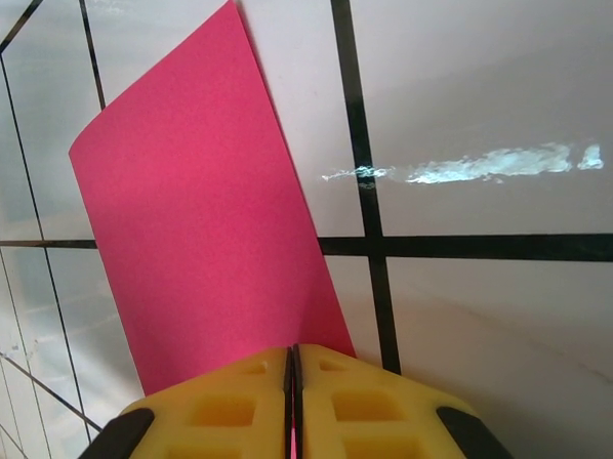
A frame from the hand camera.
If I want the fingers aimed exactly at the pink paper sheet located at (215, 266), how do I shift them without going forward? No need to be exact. Left: 0.02 m / up: 0.01 m.
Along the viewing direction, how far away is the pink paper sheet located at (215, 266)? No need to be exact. Approx. 0.11 m.
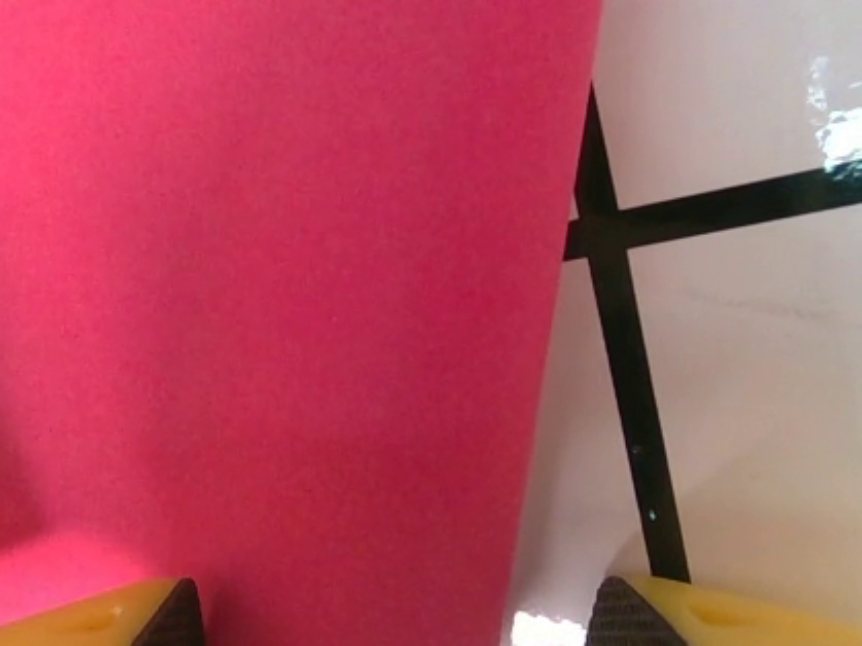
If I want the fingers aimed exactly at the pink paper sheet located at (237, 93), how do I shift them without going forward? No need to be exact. Left: 0.02 m / up: 0.06 m.
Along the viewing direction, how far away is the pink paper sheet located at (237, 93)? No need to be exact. Approx. 0.09 m.
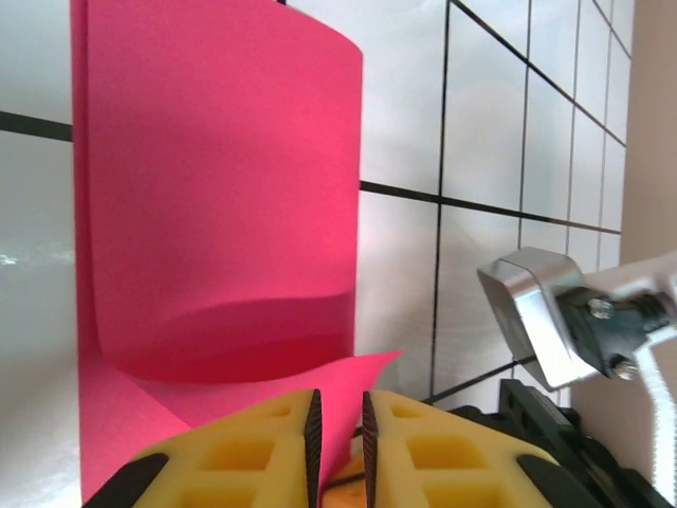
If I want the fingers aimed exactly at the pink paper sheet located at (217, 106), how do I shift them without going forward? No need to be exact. Left: 0.04 m / up: 0.06 m.
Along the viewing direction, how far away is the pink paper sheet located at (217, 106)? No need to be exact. Approx. 0.12 m.
